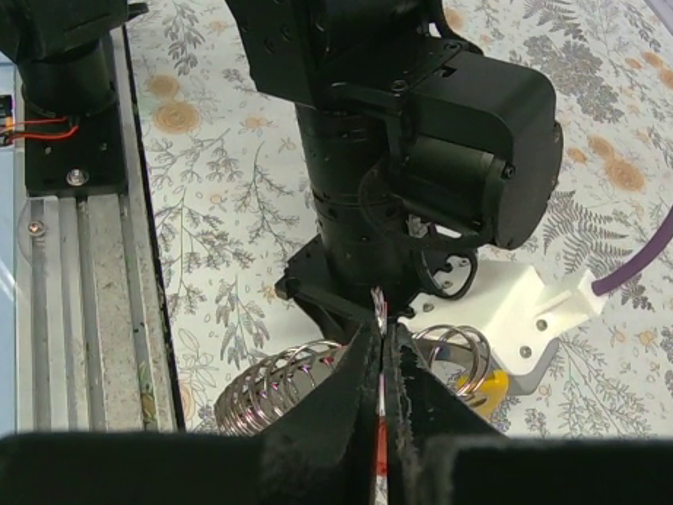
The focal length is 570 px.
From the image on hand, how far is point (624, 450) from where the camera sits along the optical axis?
32mm

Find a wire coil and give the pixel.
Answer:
(269, 399)

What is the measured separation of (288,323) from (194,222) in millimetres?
112

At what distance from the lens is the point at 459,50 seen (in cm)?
22.7

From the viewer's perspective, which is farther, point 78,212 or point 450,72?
point 78,212

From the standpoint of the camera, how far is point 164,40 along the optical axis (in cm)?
57.0

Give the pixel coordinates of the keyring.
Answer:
(451, 352)

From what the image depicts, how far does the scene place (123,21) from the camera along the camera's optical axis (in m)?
0.427

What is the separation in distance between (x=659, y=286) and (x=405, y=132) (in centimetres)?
40.1

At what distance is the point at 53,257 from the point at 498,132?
0.348 metres

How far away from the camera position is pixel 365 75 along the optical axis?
0.222 meters

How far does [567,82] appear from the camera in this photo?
2.132ft

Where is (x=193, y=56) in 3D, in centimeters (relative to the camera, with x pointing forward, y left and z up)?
(56.4, 13.6, 18.8)

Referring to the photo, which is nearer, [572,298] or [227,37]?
[572,298]

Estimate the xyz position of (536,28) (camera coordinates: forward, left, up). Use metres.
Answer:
(0.700, -0.251, 0.282)

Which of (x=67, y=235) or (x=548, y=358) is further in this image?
(x=67, y=235)

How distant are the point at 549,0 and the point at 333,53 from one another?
2.146 feet

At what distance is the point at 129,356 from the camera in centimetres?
39.5

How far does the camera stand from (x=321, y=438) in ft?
0.248
